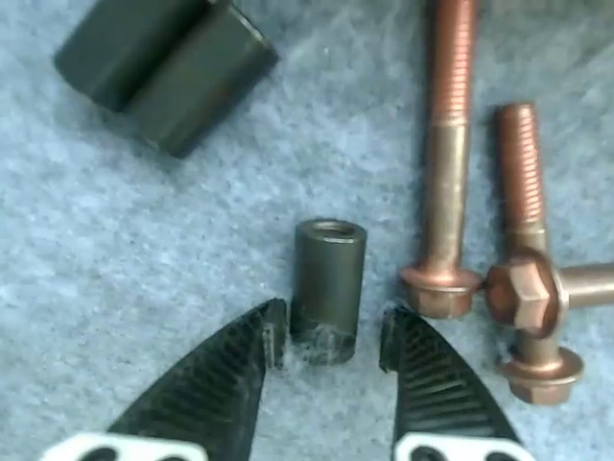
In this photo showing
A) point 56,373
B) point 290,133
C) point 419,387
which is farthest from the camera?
point 56,373

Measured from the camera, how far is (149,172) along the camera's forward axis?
0.386 ft

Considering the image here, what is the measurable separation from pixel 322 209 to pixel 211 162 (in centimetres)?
3.2

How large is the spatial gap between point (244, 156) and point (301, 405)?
75mm

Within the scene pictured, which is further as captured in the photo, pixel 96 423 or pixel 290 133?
pixel 96 423

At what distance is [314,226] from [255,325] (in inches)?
1.18

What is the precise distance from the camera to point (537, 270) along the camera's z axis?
0.108m

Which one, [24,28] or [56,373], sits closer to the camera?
[24,28]

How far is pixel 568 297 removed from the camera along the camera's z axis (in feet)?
0.355

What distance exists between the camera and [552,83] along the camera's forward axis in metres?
0.101

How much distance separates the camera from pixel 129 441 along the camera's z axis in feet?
0.241

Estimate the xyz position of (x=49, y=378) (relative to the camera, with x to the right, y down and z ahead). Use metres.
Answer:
(-0.083, 0.046, 0.134)

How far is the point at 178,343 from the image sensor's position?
13.0 cm

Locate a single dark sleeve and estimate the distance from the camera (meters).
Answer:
(328, 289), 0.112 meters

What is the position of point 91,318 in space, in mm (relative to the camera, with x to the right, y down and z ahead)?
(-68, 26, 129)

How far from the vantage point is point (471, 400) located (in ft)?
0.286

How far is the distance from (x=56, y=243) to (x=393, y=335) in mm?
98

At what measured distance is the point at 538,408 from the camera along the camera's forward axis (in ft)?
0.411
